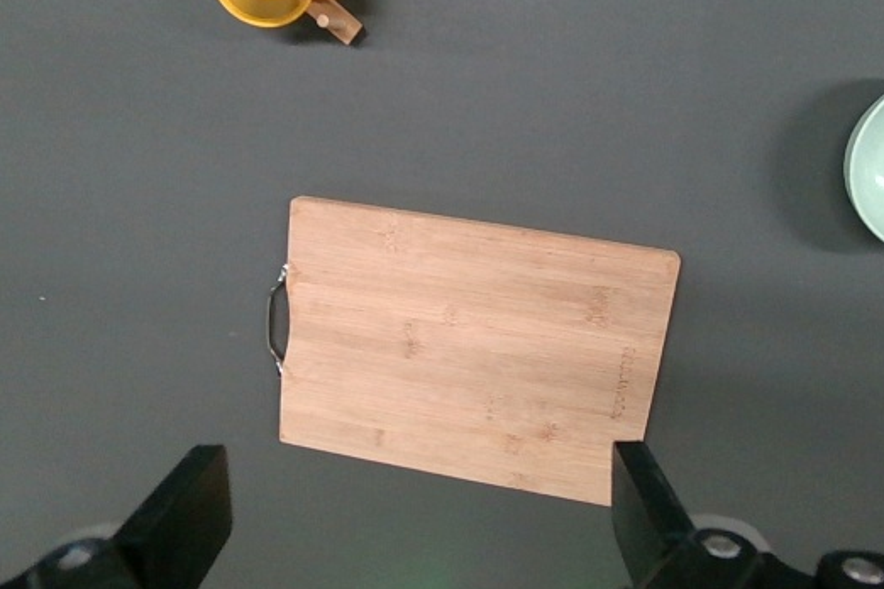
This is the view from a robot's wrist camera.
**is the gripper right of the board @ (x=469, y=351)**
no

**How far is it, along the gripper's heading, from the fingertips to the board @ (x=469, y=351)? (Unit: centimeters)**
40.3cm

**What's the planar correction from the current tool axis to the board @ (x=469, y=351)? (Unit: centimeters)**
1.5cm right and 7.2cm down

